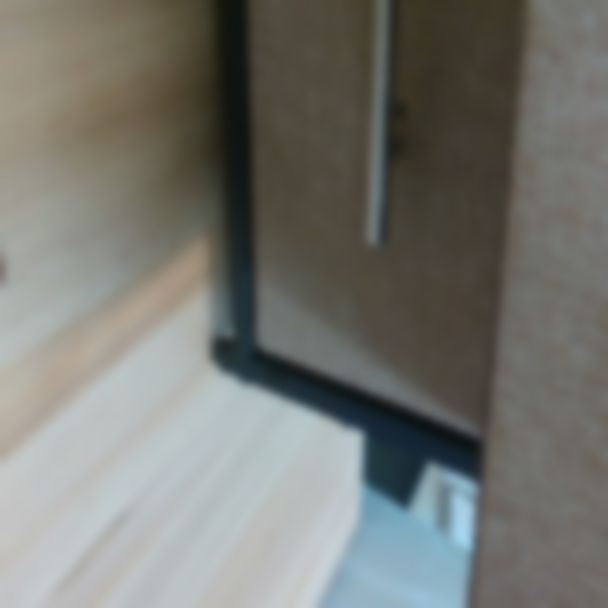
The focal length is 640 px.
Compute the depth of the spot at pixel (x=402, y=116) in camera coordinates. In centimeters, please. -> approximately 36.4cm
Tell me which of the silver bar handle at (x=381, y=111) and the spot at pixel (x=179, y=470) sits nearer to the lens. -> the silver bar handle at (x=381, y=111)
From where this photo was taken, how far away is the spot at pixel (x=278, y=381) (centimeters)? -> approximately 44.8cm
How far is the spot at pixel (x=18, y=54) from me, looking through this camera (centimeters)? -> approximately 30.0cm
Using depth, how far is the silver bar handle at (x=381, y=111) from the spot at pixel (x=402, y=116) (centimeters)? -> approximately 2.2cm
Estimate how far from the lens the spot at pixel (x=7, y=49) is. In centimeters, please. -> approximately 29.5cm
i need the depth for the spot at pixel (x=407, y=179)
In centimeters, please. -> approximately 37.0cm
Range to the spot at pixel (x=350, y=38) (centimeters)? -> approximately 37.1cm
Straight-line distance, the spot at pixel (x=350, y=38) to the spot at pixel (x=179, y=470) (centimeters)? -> approximately 25.0cm
